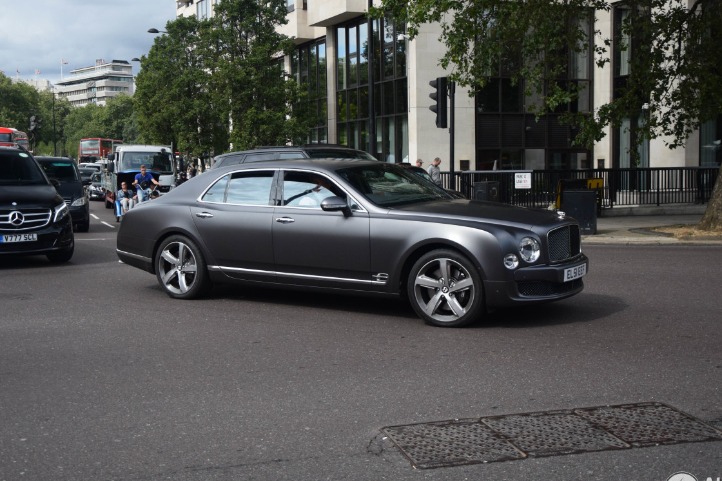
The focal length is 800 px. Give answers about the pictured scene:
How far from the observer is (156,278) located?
1014 centimetres

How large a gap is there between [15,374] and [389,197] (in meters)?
3.79

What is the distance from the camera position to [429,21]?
17.1 meters

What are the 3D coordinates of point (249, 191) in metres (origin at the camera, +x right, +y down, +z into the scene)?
(-1.19, -0.52, 8.53)

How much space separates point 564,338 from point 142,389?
11.3 feet

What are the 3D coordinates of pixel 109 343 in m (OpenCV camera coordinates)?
(-2.10, 0.86, 6.64)

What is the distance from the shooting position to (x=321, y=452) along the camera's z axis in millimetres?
4019

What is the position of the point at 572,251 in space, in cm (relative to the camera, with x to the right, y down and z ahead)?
(197, 10, 751)

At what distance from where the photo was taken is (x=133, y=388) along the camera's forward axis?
17.2 feet

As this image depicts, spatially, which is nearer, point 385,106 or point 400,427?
point 400,427

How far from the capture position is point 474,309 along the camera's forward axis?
7.06m

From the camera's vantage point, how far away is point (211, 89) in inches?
1374

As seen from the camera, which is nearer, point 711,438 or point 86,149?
point 711,438

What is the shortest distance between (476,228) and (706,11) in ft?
49.0

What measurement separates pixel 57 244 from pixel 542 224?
8.13 metres

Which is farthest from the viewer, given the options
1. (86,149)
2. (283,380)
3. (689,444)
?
(86,149)

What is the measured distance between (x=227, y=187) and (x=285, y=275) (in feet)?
4.33

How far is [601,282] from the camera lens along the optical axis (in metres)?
9.97

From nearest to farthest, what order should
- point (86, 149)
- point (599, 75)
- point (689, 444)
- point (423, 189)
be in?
point (689, 444), point (423, 189), point (599, 75), point (86, 149)

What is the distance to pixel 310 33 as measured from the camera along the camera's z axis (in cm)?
3981

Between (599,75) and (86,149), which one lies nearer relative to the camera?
(599,75)

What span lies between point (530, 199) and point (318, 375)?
18391 mm

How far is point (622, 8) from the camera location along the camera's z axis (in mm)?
29745
